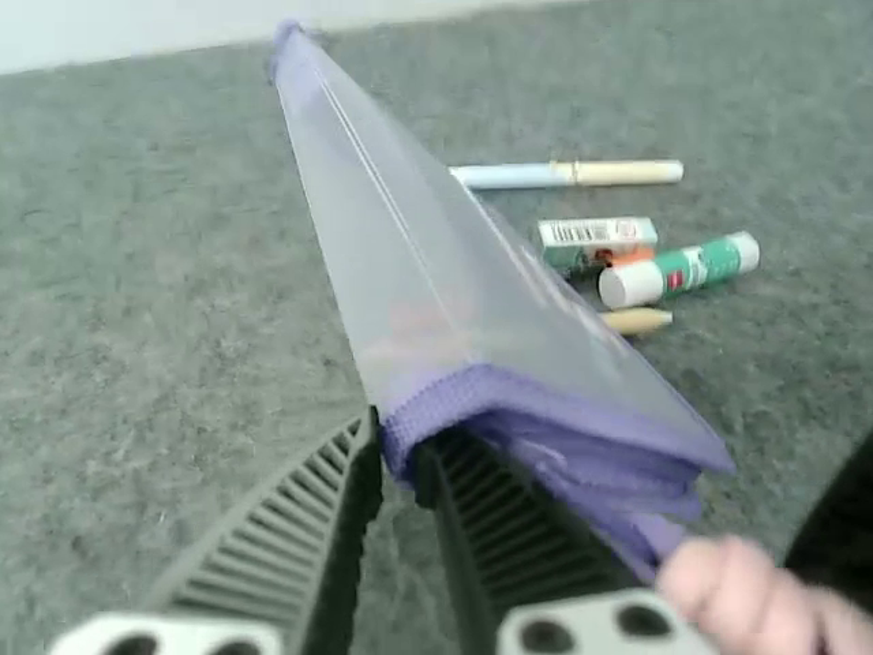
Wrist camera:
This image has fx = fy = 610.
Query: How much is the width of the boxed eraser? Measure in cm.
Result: 2.3
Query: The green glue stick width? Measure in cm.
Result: 1.9
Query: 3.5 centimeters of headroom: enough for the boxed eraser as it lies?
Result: yes
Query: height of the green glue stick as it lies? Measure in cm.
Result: 1.9
